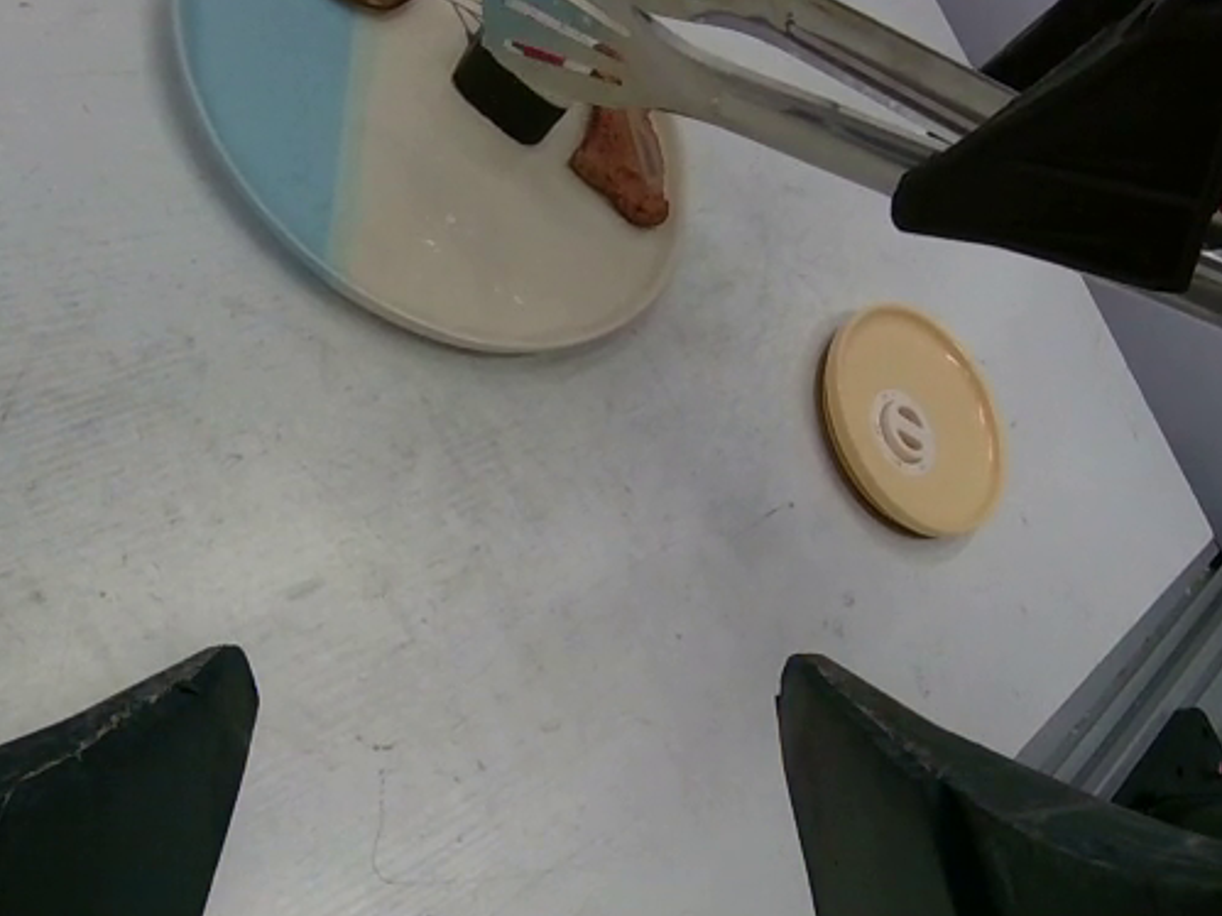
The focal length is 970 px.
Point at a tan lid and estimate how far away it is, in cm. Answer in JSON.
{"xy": [909, 410], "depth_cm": 45.2}
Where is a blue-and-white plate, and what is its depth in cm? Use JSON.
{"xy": [468, 236], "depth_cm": 34.9}
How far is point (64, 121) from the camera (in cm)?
28.9
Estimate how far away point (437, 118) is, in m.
0.35
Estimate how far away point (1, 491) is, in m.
0.26
